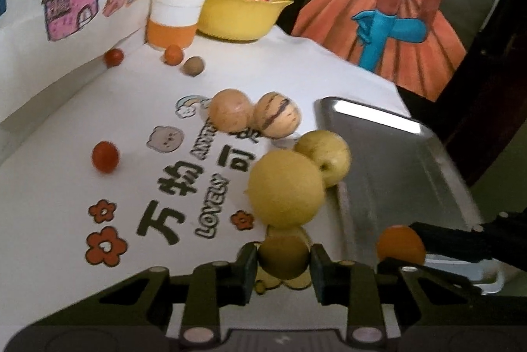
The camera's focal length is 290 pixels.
Which way does the metal tray @ [401, 177] travel if it's shoved inward, toward the photo's middle, left or right?
[A] left [B] right

A

If this photo were cut into a left photo and a right photo, which one, right or left, would the metal tray @ [401, 177] mostly be missing from?
[A] left [B] right

A

A horizontal line sweeps up the photo from the bottom edge. Which of the brownish fruit @ [229, 107] or the big yellow fruit @ [285, 191] does it touch first?
[A] the brownish fruit [B] the big yellow fruit

B

